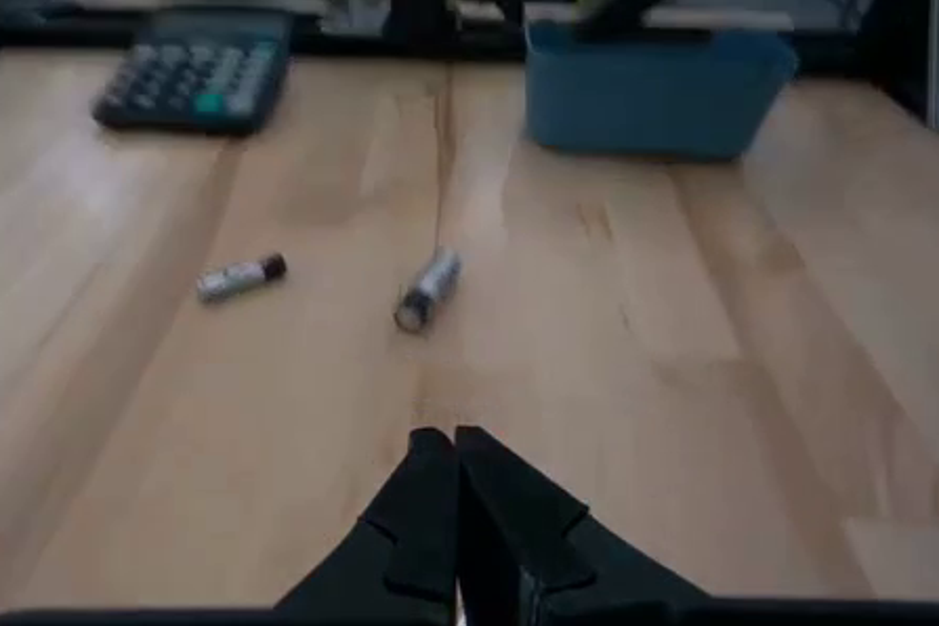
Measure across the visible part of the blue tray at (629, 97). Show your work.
True size ≈ 14.0 cm
Opposite edges: (527, 85), (774, 98)
Size in the image = √((774 − 527)² + (98 − 85)²) = 247 px
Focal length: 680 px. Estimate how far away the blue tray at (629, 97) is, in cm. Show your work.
Distance from the camera = focal length × true size ÷ size in the image = 680 × 14.0 ÷ 247 = 38.5 cm
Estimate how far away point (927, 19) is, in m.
0.486
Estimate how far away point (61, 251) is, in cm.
34.4
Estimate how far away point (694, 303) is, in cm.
31.1
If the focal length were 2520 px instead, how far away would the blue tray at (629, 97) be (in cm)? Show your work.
Distance from the camera = focal length × true size ÷ size in the image = 2520 × 14.0 ÷ 247 = 142.8 cm
